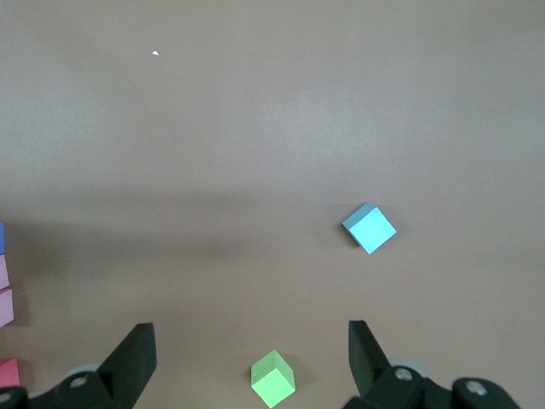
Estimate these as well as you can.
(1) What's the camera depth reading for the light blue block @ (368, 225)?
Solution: 55.9 cm
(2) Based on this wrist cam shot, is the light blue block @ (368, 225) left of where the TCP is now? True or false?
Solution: false
